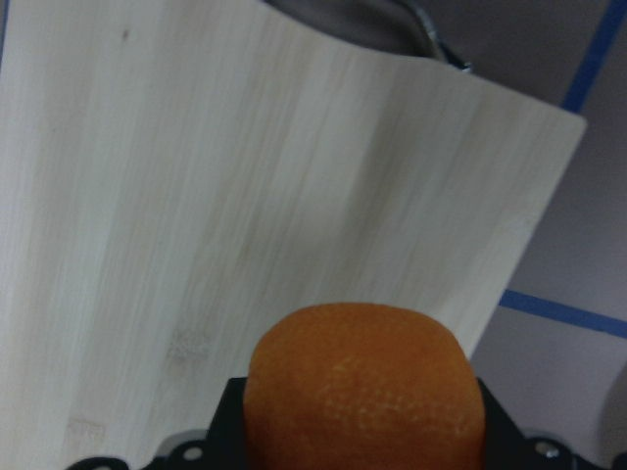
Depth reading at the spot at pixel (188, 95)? around 187 millimeters
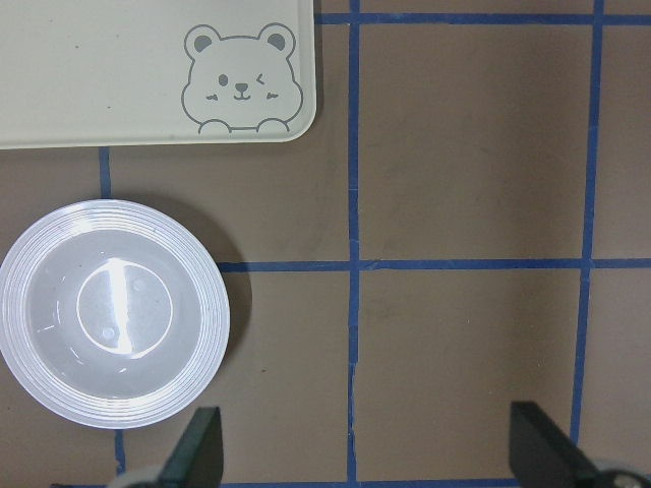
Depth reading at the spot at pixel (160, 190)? around 465 millimeters
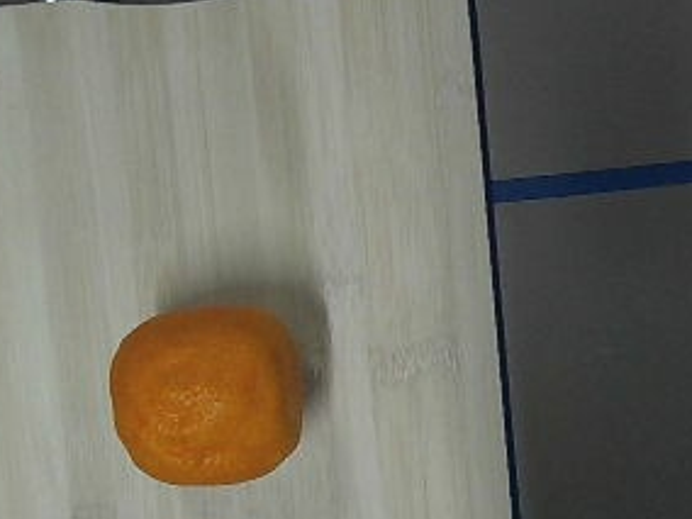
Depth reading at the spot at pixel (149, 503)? around 497 millimeters
